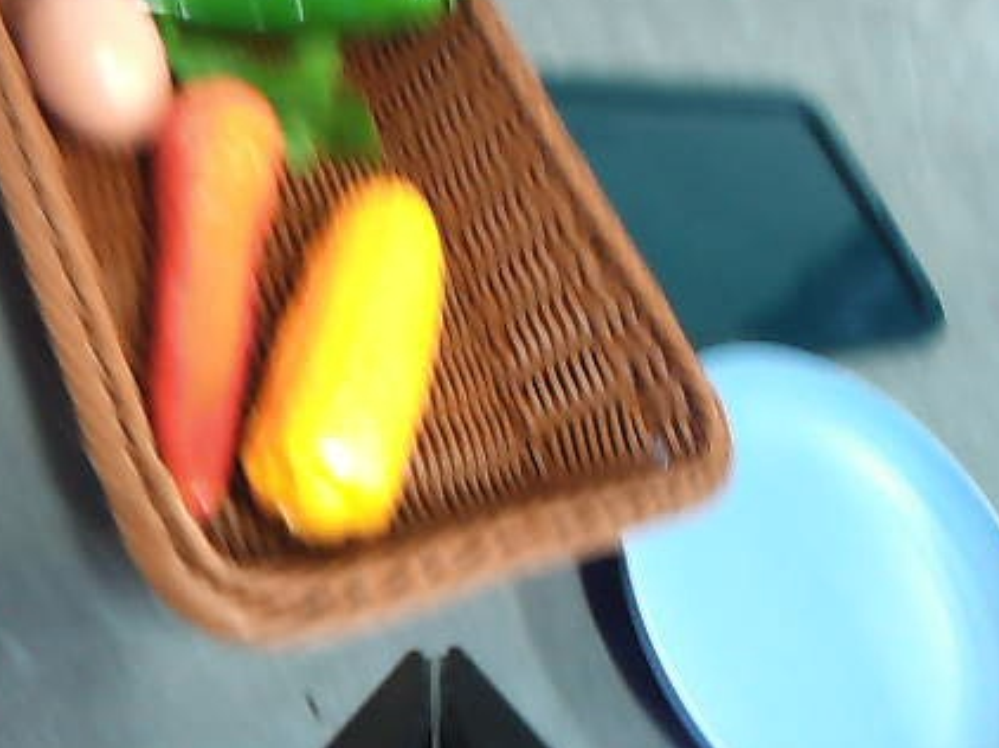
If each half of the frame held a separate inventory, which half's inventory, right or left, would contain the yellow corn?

left

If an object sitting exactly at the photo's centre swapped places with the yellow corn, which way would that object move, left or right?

left

